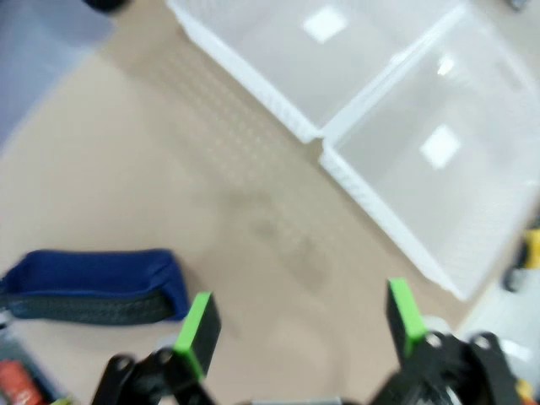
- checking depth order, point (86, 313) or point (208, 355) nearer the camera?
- Point (208, 355), I think.
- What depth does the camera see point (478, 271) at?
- Estimated at 260 mm.
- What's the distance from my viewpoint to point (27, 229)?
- Somewhere near 296 mm.
